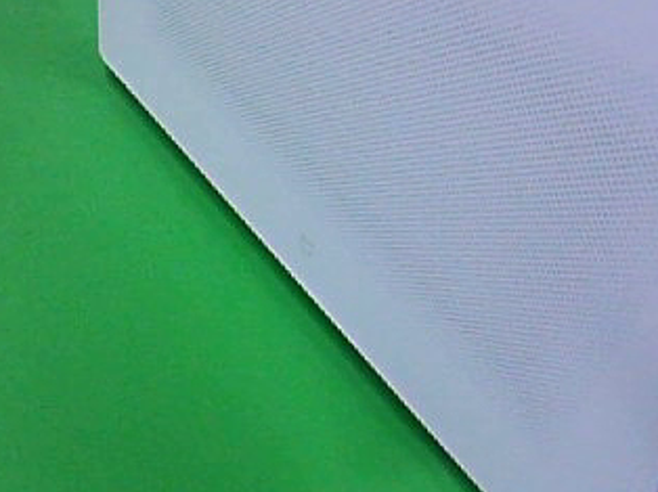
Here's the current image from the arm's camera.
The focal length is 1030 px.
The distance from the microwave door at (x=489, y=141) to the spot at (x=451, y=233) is 4.4 centimetres.
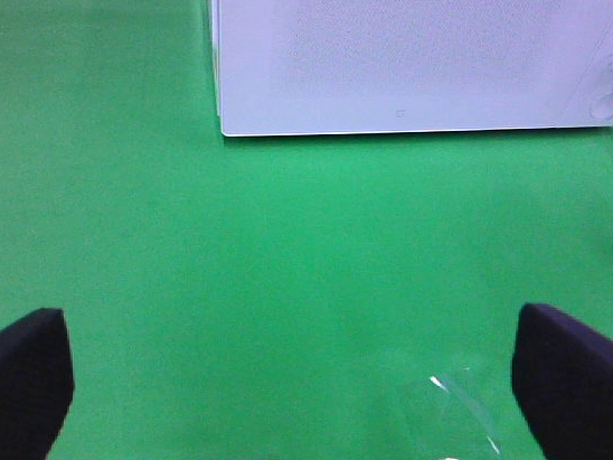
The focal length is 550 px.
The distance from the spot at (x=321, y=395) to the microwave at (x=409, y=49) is 29.8 centimetres.
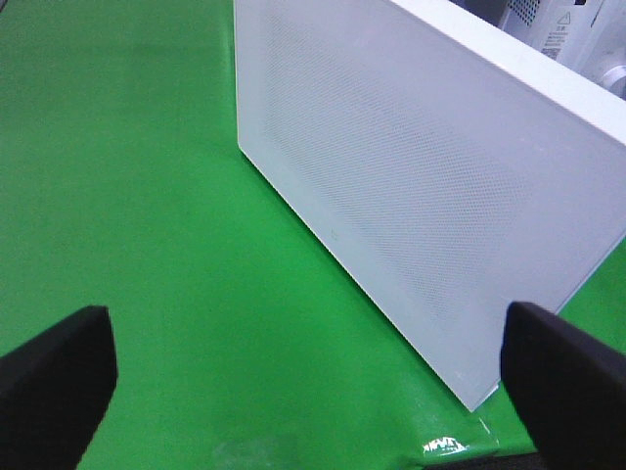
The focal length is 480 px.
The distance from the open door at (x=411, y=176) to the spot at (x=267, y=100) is 18.7 centimetres.
